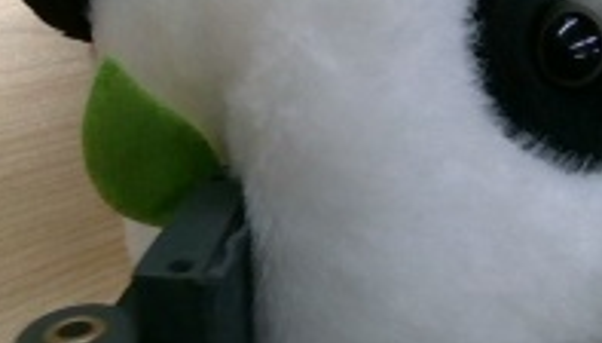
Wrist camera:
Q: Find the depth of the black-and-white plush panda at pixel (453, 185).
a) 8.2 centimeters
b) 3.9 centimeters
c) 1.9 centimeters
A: a
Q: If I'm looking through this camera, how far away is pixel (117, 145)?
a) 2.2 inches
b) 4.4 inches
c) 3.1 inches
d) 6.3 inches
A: b
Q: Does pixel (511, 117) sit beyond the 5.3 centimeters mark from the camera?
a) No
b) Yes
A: b
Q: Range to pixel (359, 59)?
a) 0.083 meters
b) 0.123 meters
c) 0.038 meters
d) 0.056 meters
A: a
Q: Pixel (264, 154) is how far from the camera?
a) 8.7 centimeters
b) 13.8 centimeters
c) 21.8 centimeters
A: a
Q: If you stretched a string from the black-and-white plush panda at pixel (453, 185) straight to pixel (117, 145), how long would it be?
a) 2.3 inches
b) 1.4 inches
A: a
